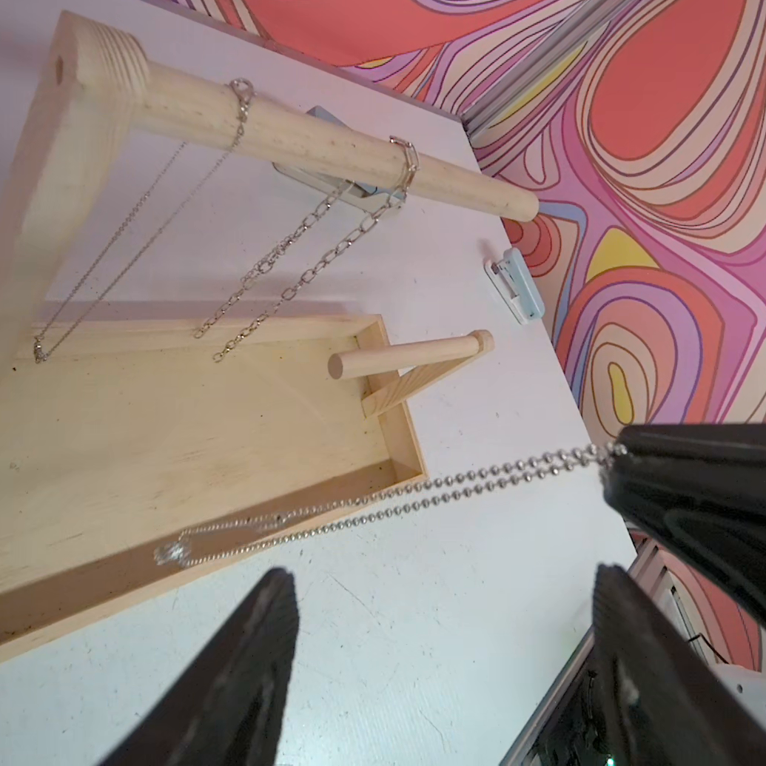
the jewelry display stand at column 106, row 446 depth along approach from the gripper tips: 174 mm
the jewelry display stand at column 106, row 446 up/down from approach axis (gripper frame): 116 mm down
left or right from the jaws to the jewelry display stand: left
